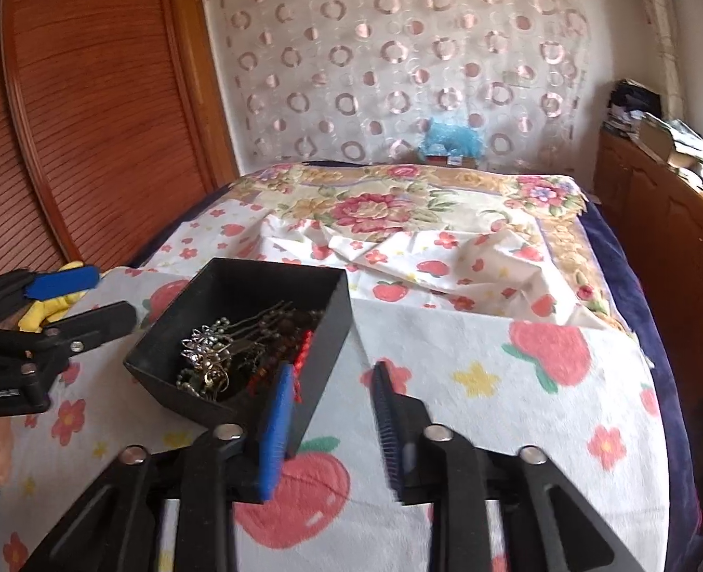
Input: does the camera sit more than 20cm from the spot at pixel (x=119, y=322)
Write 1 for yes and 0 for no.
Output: 0
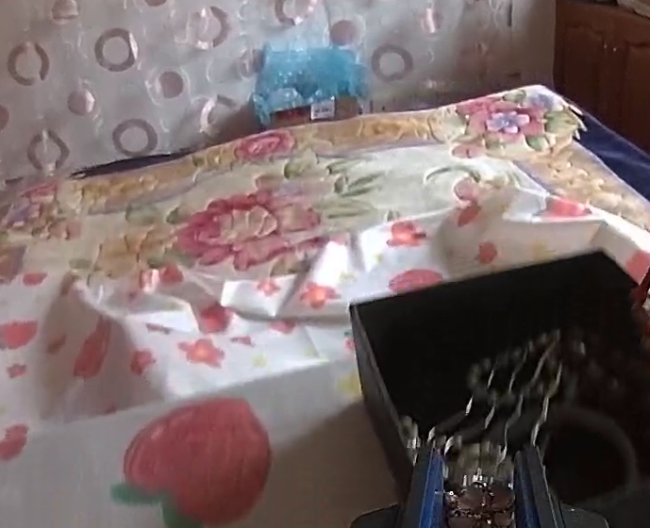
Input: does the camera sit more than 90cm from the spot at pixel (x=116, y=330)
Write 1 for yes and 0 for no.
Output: 0
